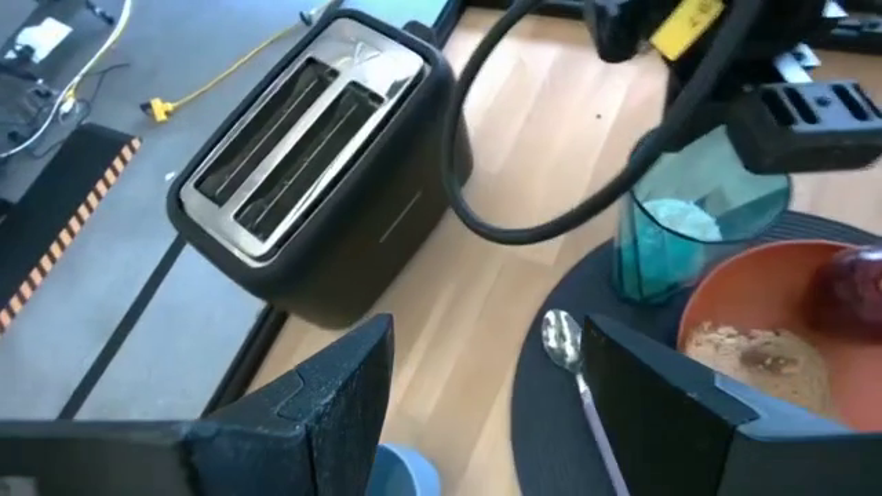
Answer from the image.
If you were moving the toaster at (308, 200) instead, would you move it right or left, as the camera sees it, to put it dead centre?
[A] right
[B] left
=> A
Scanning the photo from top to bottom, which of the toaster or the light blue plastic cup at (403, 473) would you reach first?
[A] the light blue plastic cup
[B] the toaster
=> B
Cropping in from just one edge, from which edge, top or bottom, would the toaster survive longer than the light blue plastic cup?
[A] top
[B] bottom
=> B
